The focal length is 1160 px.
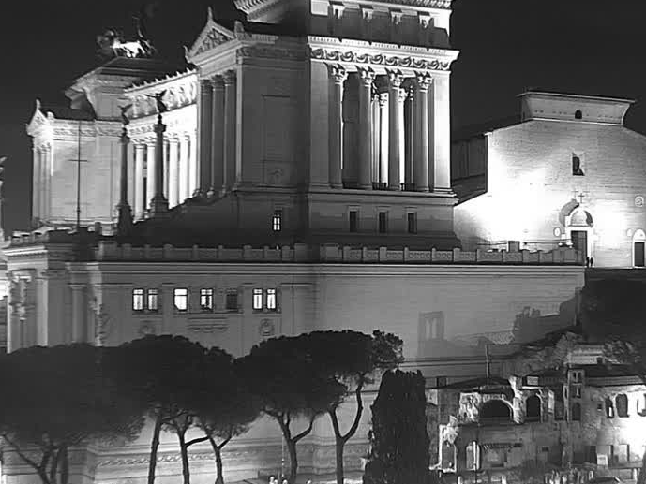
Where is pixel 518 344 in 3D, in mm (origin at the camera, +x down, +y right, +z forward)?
(6400, 12215, 72657)

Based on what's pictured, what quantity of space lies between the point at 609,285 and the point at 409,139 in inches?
667

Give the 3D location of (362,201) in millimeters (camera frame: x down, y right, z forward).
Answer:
(-2600, 2540, 74852)

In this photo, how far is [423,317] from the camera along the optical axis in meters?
70.7

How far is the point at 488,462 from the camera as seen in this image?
205ft

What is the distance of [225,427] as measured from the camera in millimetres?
50336

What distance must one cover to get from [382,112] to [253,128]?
348 inches

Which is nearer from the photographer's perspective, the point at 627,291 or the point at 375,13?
the point at 627,291

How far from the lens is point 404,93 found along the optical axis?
76.8 meters

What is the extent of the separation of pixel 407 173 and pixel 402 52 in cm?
812

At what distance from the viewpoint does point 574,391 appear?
6438cm

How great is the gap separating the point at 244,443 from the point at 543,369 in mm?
17959

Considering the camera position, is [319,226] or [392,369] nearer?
[392,369]

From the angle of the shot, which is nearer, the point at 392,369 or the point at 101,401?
the point at 101,401

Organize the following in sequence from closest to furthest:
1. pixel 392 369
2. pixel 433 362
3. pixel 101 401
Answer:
pixel 101 401 → pixel 392 369 → pixel 433 362

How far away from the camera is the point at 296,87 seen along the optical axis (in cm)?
7480

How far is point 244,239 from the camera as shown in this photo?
238ft

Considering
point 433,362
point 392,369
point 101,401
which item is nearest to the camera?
point 101,401

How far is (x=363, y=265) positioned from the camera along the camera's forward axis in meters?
69.2

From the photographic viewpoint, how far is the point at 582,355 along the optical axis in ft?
226

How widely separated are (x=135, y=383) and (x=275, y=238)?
2483cm

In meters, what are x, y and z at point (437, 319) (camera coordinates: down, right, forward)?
(4.76, 7.00, 71.14)

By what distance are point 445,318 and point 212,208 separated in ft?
52.2
